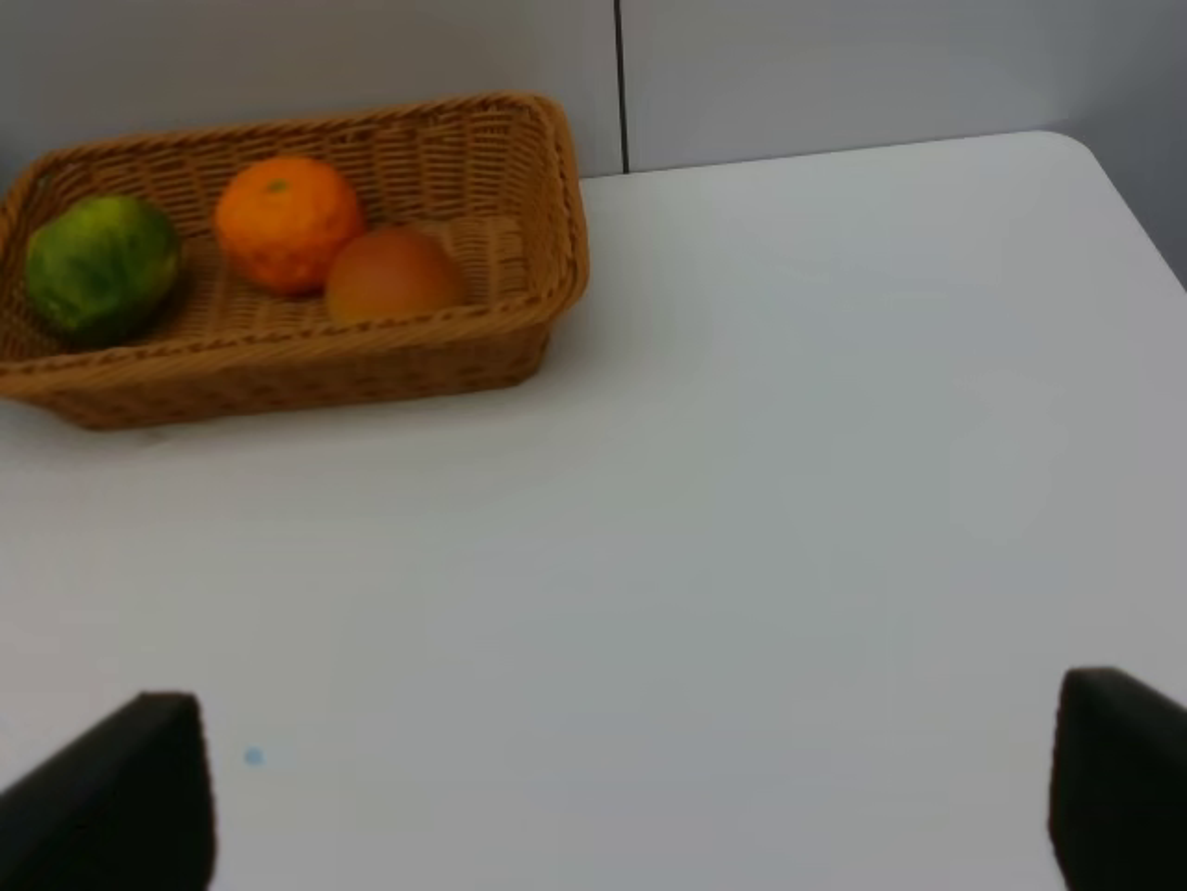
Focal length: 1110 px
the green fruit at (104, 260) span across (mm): 76
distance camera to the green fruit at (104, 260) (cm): 53
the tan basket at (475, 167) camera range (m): 0.62
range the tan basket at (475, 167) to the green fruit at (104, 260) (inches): 8
